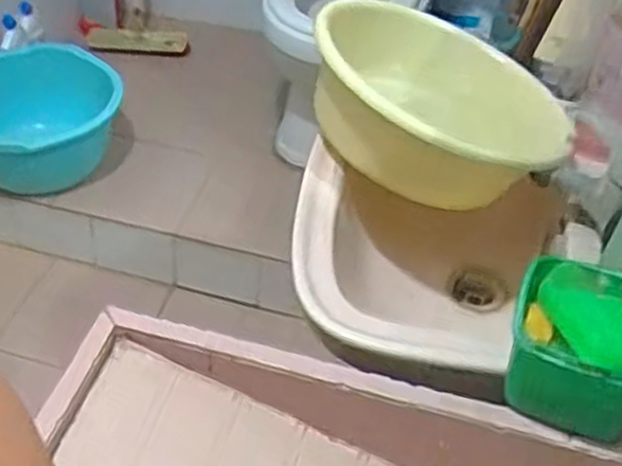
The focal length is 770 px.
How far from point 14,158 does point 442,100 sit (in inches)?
43.16

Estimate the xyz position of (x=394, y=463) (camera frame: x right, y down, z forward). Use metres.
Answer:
(0.072, 0.201, 0.682)

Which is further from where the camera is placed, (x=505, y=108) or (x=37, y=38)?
(x=37, y=38)

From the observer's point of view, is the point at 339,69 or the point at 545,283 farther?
the point at 339,69

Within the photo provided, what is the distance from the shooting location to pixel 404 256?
40.72 inches

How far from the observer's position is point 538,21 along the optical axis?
1572mm

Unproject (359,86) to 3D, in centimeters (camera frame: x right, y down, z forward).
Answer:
(4.7, -14.3, 76.2)

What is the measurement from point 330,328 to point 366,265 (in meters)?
0.247

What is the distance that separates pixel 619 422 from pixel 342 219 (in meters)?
0.376

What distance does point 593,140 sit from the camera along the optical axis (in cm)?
87.5

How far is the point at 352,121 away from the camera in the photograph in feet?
2.571

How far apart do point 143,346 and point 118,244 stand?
1.089m

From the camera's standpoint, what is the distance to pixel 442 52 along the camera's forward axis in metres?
0.990

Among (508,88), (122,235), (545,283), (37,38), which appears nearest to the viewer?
(545,283)

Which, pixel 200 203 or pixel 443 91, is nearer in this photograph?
pixel 443 91

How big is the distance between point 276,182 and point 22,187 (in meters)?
0.598

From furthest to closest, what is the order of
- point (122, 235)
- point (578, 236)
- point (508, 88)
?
point (122, 235) → point (508, 88) → point (578, 236)

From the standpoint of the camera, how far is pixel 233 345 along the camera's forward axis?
659 mm

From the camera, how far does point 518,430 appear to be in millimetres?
625

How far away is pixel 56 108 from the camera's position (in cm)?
177.6

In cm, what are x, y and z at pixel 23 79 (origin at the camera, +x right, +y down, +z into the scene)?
(-69.4, -37.1, 181.2)

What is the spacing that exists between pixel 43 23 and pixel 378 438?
1642 millimetres

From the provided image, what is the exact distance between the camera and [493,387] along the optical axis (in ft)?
2.203
